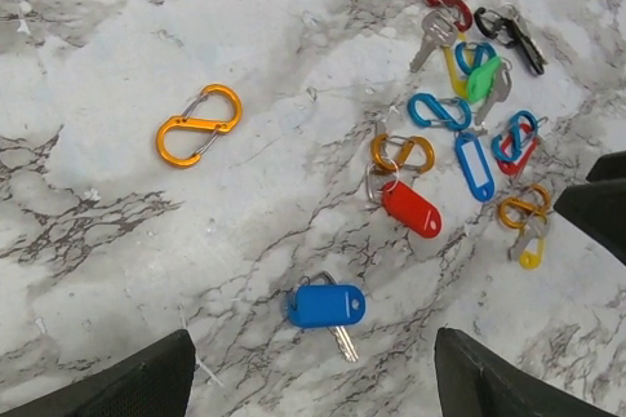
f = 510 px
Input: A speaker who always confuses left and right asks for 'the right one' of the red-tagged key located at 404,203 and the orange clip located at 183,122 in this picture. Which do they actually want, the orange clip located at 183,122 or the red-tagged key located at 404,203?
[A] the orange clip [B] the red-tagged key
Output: [A] the orange clip
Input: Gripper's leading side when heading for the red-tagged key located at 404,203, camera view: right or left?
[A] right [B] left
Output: [A] right
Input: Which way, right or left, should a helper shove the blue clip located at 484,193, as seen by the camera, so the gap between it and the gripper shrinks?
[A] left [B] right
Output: [A] left
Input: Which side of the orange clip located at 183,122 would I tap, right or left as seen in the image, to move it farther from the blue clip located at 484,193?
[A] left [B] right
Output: [B] right
